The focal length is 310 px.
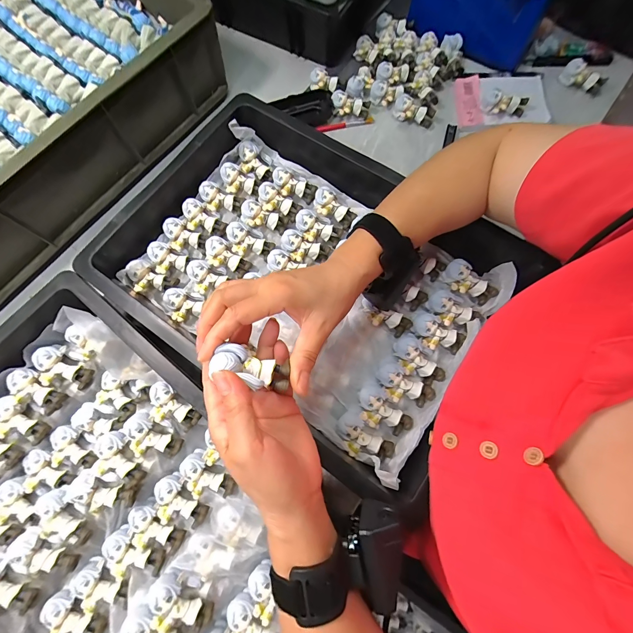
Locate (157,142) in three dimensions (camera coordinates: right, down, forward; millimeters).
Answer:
(-234, -256, 454)

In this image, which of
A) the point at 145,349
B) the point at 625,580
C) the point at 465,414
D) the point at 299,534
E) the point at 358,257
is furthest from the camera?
the point at 145,349

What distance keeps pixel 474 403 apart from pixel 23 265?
55.2 centimetres

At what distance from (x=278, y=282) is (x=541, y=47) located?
0.495m

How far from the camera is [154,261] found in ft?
1.241

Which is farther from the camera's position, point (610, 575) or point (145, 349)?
point (145, 349)

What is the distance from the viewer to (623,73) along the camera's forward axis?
425 millimetres

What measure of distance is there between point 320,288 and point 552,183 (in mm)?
188

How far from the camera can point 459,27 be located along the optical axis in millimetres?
399

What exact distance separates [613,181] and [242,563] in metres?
0.435

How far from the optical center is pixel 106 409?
0.350 metres

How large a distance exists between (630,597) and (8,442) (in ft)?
1.651

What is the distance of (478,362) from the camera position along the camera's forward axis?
23.5cm

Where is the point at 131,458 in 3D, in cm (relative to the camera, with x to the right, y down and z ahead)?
(-19.7, 15.2, 32.9)

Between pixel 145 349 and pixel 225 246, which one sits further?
pixel 225 246

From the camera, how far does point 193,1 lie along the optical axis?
40.3cm

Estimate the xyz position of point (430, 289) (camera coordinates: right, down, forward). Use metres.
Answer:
(0.140, -0.034, 0.379)

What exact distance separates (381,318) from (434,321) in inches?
2.32

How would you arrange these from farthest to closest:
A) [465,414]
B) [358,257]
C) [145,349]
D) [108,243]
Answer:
[108,243]
[145,349]
[358,257]
[465,414]

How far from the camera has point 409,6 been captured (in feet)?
1.497

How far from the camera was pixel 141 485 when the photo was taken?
12.90 inches

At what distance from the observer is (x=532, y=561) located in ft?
0.546

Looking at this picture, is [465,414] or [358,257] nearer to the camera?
[465,414]
